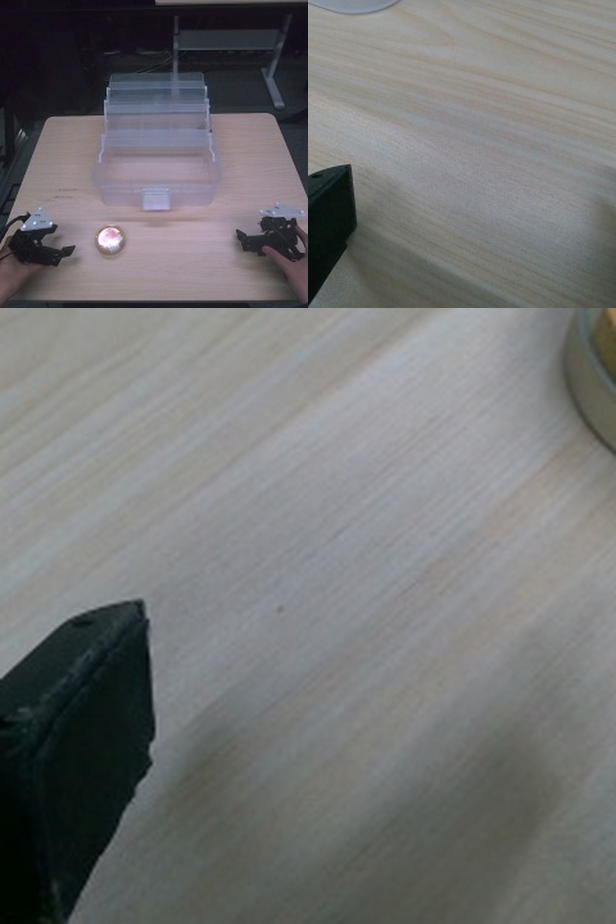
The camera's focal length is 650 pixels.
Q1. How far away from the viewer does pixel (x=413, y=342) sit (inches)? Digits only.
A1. 5.9

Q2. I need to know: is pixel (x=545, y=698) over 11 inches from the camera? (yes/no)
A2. No

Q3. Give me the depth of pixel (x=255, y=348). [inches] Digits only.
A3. 5.9

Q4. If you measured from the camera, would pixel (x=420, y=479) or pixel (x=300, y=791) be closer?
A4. pixel (x=300, y=791)

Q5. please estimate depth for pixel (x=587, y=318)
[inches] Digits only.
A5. 5.1

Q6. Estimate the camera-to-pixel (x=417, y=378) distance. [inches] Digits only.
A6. 5.8

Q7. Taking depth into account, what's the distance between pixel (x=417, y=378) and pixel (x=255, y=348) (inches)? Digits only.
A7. 1.5

